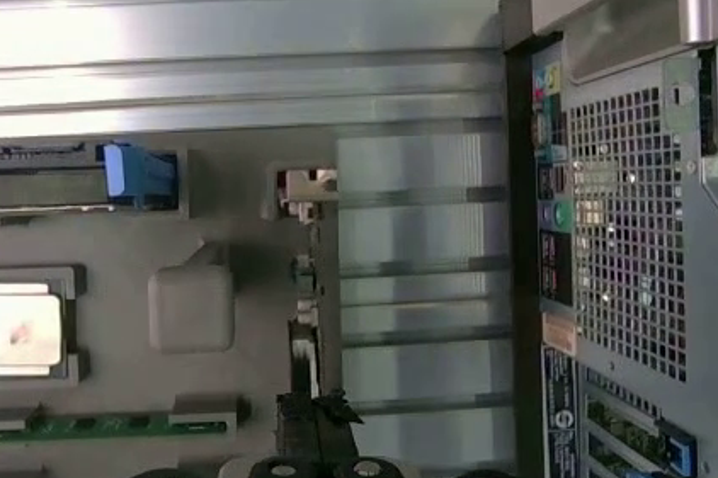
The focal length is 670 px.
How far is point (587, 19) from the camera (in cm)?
29.1
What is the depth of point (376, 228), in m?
0.38
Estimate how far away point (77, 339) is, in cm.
37.2
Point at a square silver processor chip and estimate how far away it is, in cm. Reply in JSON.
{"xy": [21, 324], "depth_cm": 35.6}
